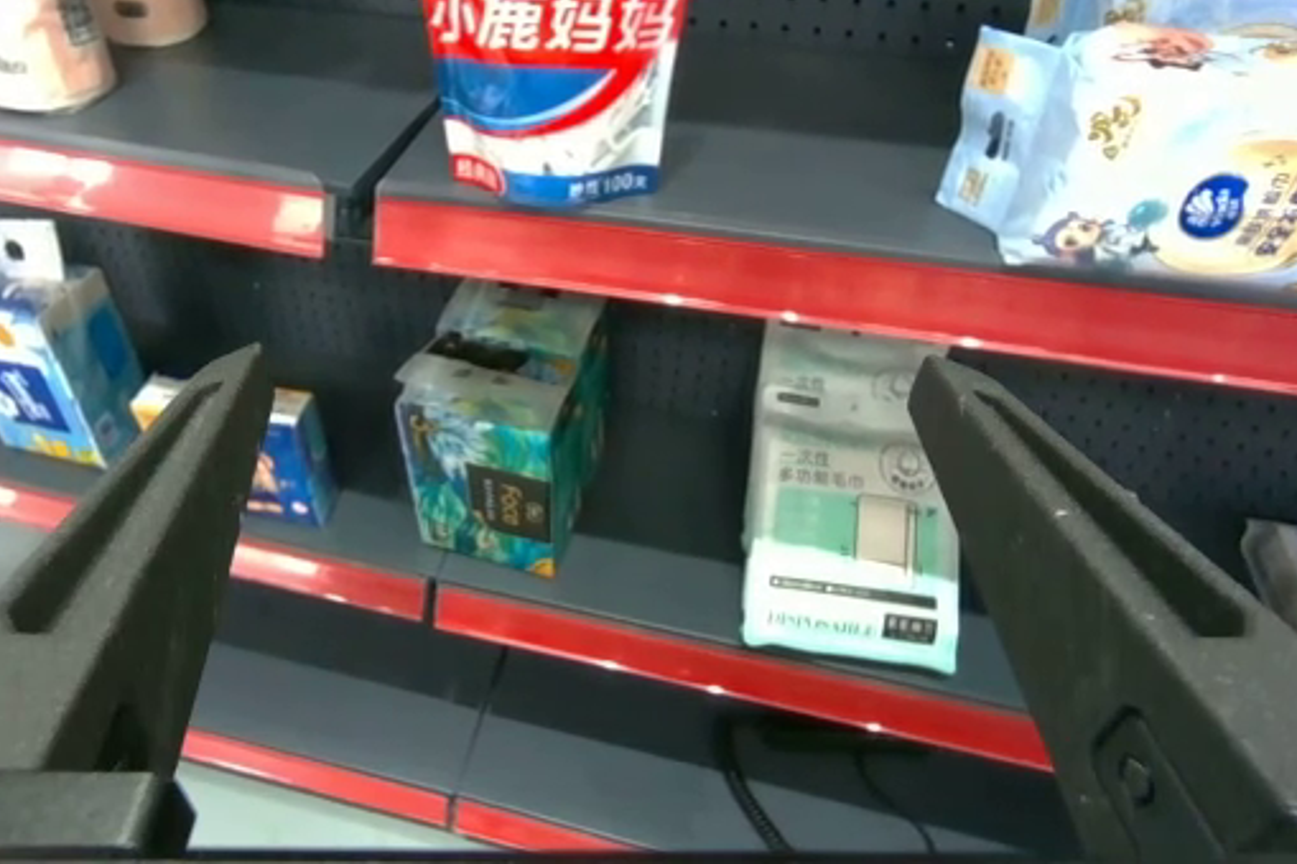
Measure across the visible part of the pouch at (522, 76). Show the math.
Actual span: about 13.1 cm
Edges: (437, 76), (673, 76)
Span in the image = 673 - 437 = 236 px
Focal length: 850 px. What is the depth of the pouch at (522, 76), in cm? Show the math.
Distance = focal length * actual span / span in the image = 850 * 13.1 / 236 = 47.2 cm
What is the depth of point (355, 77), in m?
0.610
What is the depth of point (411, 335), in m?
0.896
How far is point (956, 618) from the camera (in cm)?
69.5
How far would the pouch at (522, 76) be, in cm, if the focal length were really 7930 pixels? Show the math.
Distance = focal length * actual span / span in the image = 7930 * 13.1 / 236 = 440.2 cm
